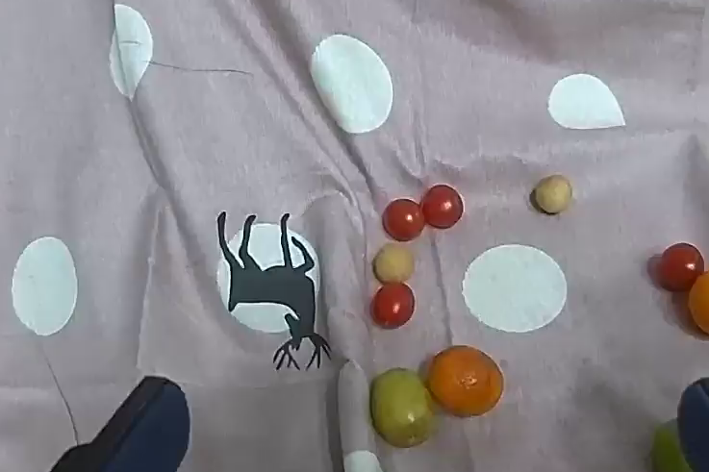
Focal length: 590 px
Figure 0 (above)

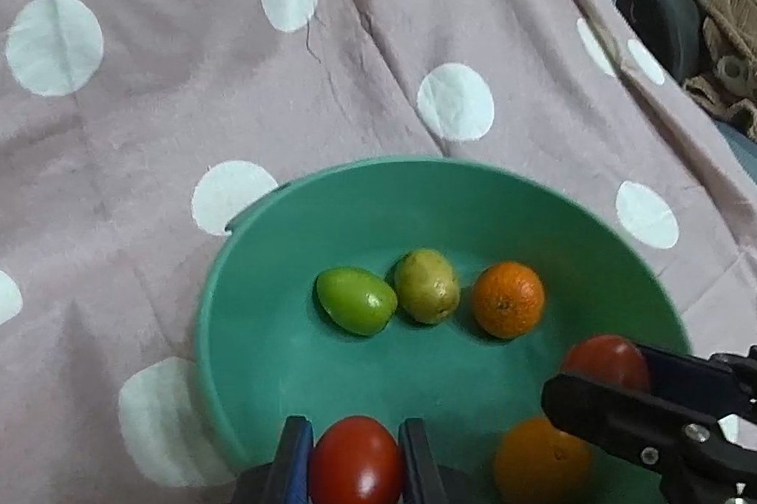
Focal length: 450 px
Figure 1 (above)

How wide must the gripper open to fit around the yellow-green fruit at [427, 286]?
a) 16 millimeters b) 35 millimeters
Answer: b)
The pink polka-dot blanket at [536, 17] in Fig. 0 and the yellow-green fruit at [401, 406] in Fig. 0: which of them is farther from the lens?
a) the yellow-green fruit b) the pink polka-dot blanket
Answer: b)
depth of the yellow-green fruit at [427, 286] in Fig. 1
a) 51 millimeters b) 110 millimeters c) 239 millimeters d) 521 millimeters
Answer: c)
